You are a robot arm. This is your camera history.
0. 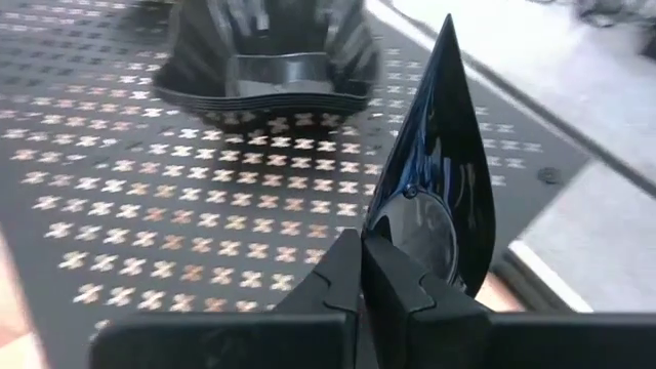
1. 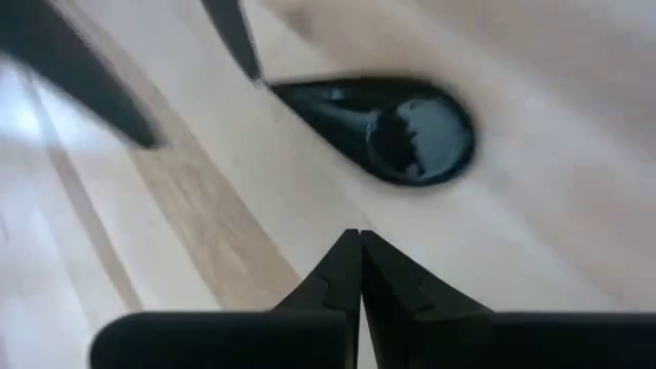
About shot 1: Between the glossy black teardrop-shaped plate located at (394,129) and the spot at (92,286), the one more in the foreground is the glossy black teardrop-shaped plate located at (394,129).
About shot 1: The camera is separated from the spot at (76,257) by 0.229 m.
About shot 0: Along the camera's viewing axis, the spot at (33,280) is 0.122 m out.
